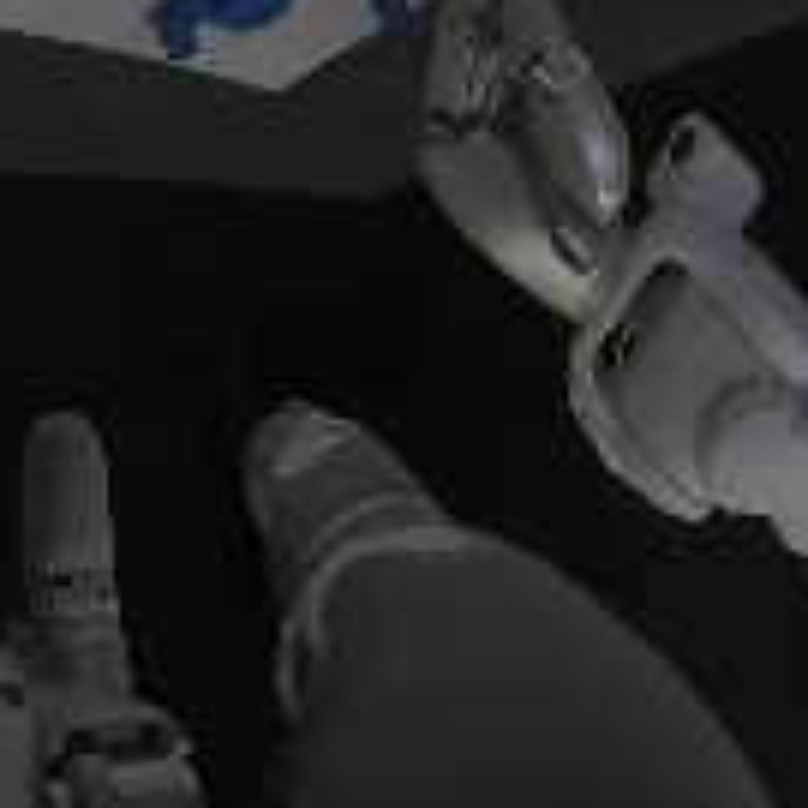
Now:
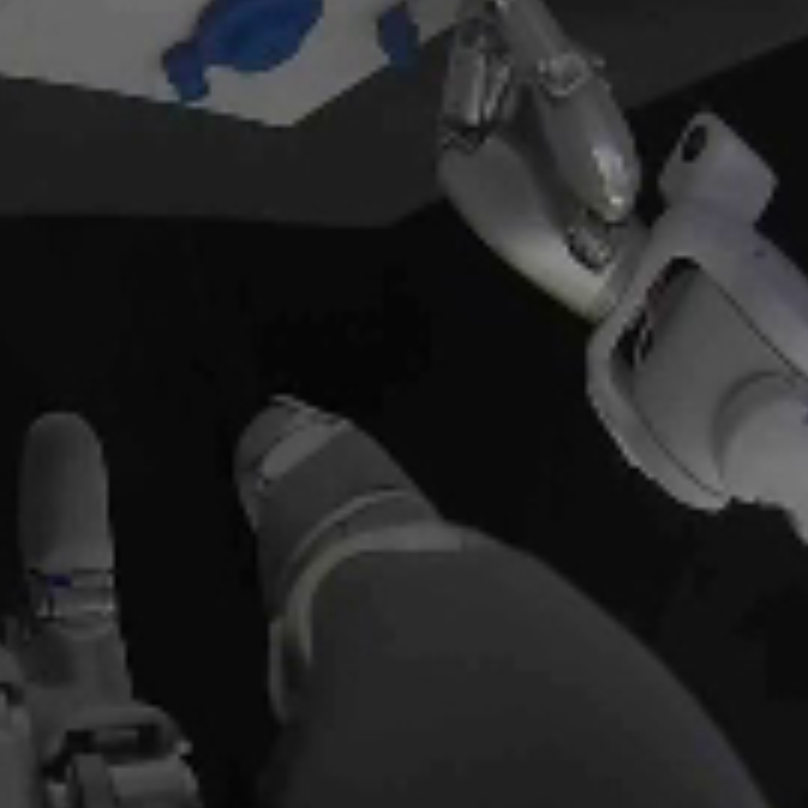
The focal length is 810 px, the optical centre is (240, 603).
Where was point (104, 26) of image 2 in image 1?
out of view
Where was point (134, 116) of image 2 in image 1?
[121, 74]
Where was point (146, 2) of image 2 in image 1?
out of view
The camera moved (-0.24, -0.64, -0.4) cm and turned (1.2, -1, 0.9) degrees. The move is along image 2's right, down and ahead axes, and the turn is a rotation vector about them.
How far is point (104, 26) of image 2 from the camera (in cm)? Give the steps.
In image 1: out of view, so can't triangulate
Depth by eye ≈ 30.7 cm
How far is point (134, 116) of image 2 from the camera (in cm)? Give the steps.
In image 1: (121, 74)
Lens distortion: too large to triangulate
Depth by eye ≈ 40.5 cm
